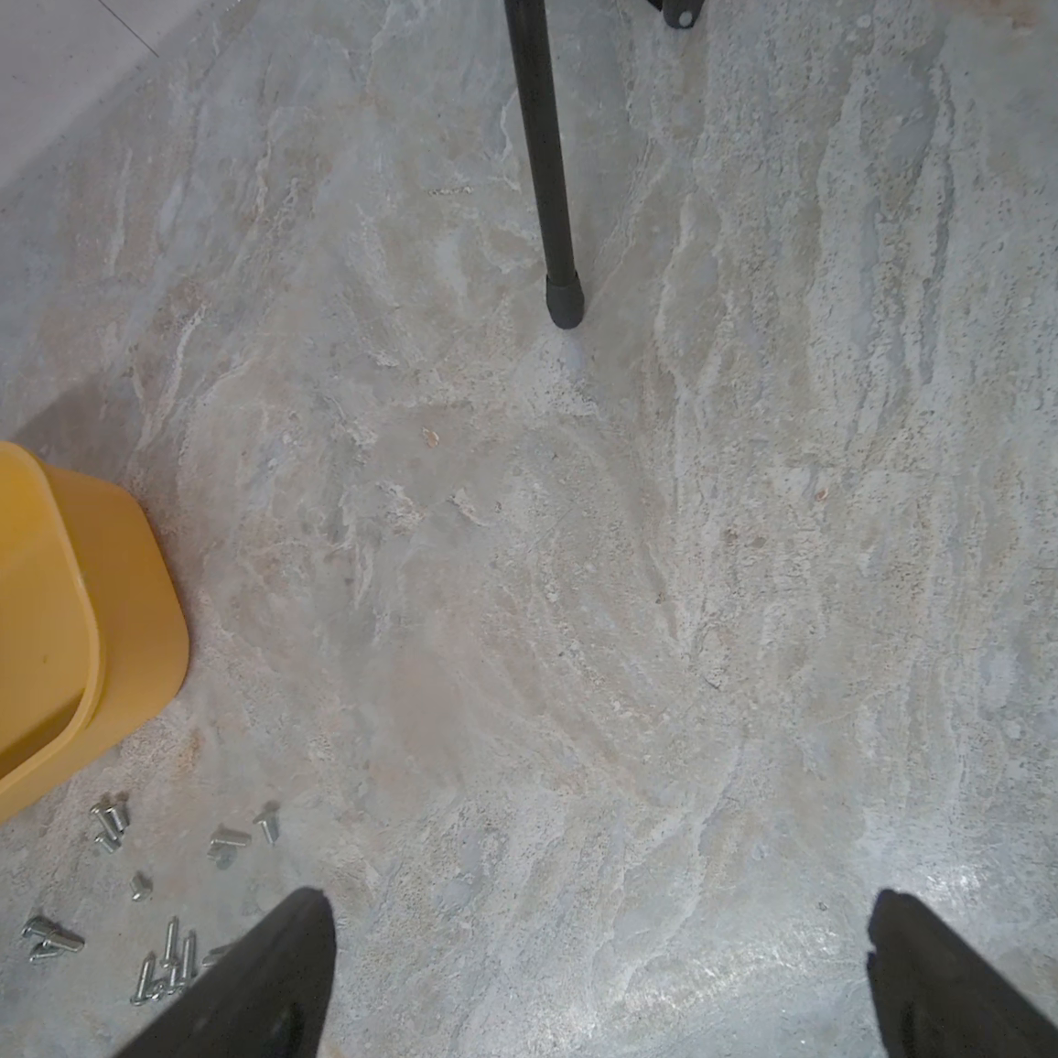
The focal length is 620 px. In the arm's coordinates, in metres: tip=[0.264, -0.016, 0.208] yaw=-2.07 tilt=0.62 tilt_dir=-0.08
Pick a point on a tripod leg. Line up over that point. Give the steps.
Tripod leg: at (567, 299)
Spot straight below the gripper: (722, 728)
Error right in the picture ≈ -0.068 m
Error up in the picture ≈ 0.188 m
Picture right, in the arm's axes = (cos(yaw), sin(yaw)) = (cos(-2.07), sin(-2.07)) = (-0.479, -0.878)
Picture up, in the arm's axes = (-sin(yaw), cos(yaw)) = (0.878, -0.479)
Move = error right × picture right + error up × picture up = -0.068 × (-0.479, -0.878) + 0.188 × (0.878, -0.479) = (0.198, -0.030) m
Goal = tip + move = (0.264, -0.016) + (0.198, -0.030) = (0.462, -0.046) m
Length of the move = √(0.198² + (-0.030)²) = 0.200 m
Already lined up (within 0.02 m)? 0.200 ≥ 0.02, so no
